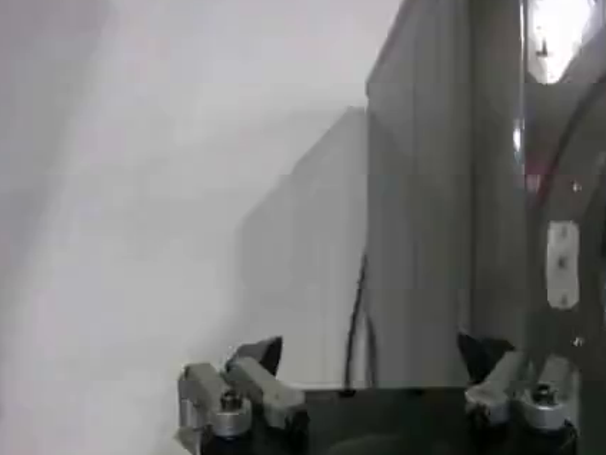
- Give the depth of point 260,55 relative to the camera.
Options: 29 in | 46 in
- 46 in
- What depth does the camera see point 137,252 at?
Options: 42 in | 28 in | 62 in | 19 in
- 42 in
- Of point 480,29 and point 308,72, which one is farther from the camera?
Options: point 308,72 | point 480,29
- point 308,72
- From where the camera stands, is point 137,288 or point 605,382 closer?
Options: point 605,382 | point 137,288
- point 605,382
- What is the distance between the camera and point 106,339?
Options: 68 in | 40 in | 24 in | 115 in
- 40 in
